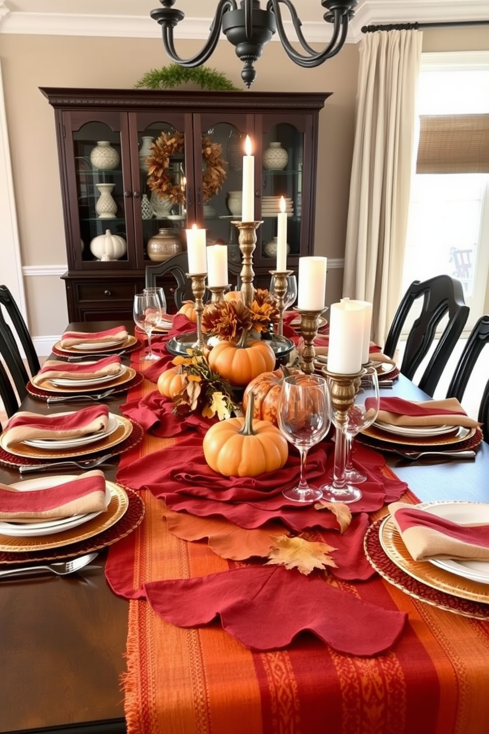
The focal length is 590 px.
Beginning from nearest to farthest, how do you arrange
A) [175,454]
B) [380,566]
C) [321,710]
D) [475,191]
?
[321,710], [380,566], [175,454], [475,191]

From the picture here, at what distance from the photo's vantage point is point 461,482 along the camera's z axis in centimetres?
110

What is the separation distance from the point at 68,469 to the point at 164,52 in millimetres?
3582

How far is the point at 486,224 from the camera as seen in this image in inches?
179

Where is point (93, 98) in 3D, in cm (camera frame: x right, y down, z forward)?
(-88, -156, 343)

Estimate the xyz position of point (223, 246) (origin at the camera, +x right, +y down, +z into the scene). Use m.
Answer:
(-0.05, -0.32, 1.54)

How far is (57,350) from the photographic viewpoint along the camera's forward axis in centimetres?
201

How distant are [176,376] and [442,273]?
3.82 m

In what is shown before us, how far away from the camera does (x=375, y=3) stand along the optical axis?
145 inches

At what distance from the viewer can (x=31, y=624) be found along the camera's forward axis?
2.38 ft

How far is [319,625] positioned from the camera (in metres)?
0.69

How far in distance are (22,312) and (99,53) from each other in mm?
1800

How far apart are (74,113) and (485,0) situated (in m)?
2.65

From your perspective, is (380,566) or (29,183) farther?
(29,183)

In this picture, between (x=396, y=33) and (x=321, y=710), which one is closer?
(x=321, y=710)

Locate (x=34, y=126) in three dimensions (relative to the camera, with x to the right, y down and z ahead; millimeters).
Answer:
(-1387, -1589, 3895)

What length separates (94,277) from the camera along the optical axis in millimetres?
3658

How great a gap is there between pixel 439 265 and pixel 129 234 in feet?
8.00

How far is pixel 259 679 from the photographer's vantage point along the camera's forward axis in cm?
64

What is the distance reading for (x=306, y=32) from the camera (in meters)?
3.97

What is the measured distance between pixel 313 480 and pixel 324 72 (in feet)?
12.3

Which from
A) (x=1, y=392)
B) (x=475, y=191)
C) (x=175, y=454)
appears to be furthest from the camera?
(x=475, y=191)

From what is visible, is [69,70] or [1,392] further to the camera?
[69,70]
